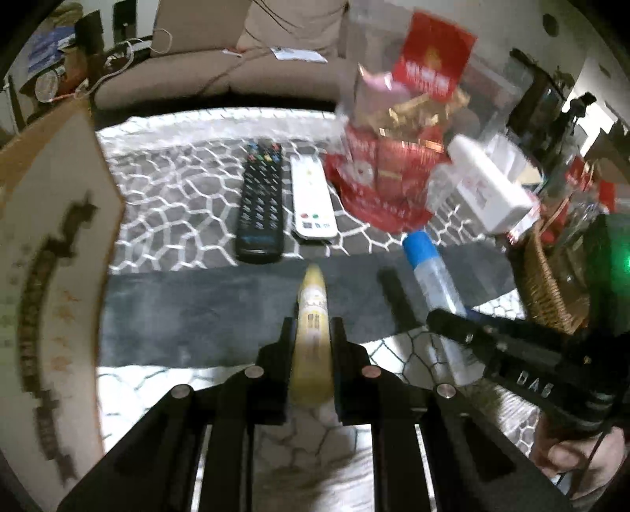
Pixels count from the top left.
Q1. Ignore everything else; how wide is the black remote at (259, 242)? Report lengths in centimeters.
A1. Something like 4.1 centimeters.

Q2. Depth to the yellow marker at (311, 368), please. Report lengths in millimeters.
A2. Maybe 94 millimeters.

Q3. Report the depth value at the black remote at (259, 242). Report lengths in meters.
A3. The depth is 0.207 meters.

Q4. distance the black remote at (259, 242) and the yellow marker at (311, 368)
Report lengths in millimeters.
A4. I'd say 137 millimeters.

